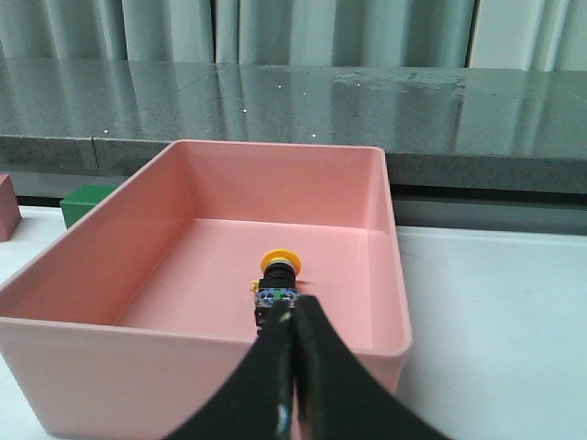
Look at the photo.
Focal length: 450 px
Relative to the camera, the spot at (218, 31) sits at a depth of 42.9 inches.
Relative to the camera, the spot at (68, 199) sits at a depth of 19.9 inches.
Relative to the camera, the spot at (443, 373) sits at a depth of 13.5 inches.
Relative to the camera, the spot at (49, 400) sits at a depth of 10.9 inches.
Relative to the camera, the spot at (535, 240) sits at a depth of 20.6 inches.
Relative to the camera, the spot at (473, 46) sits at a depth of 41.6 inches.
